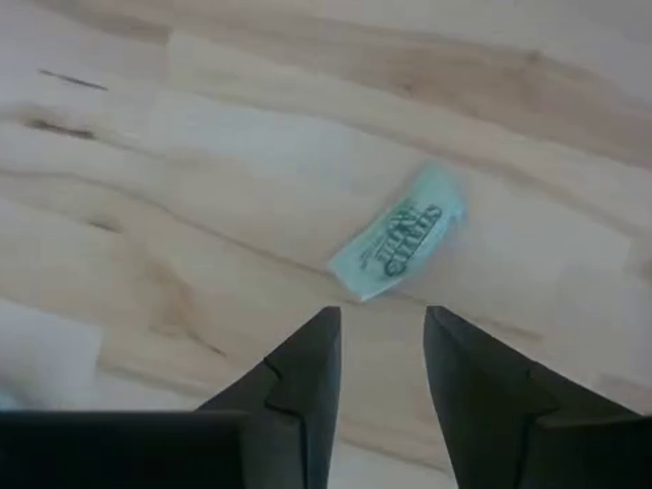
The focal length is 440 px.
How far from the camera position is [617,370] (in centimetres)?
18.3

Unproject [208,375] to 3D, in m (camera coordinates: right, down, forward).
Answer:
(-0.052, 0.058, 0.197)

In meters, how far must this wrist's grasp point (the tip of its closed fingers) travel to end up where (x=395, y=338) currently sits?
0.084

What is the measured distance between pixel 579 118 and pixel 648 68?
3.2 cm

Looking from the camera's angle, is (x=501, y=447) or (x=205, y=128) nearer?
(x=501, y=447)

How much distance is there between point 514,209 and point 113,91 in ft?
0.567

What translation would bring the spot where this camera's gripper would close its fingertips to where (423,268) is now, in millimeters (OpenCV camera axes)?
(26, -9, 75)

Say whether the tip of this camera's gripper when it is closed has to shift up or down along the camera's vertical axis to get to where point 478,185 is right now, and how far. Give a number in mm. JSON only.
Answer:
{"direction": "up", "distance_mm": 43}

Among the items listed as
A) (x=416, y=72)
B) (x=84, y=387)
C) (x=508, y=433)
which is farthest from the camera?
(x=84, y=387)

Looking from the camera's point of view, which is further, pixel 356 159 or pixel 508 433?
pixel 356 159

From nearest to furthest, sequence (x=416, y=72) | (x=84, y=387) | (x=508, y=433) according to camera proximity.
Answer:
(x=508, y=433), (x=416, y=72), (x=84, y=387)

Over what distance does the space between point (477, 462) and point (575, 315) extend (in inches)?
5.28

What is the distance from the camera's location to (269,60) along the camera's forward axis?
17.9 cm

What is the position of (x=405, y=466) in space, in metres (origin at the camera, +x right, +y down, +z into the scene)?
(0.036, 0.100, 0.195)

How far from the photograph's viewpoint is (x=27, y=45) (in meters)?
0.185

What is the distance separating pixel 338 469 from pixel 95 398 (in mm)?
115

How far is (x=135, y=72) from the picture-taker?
0.601 feet

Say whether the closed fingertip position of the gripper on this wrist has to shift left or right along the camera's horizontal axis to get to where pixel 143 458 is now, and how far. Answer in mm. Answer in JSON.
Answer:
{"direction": "left", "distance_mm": 30}

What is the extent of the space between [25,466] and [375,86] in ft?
0.552

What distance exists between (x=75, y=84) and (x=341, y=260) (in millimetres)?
133

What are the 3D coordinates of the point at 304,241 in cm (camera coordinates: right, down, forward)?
(-0.9, -0.1, 18.6)

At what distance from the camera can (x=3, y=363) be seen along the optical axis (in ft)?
0.666

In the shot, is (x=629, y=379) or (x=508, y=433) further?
(x=629, y=379)

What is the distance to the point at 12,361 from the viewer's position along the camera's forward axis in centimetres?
20.3

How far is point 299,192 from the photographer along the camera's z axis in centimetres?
18.4

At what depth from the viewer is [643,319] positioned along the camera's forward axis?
180 mm

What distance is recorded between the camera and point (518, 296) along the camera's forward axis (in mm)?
182
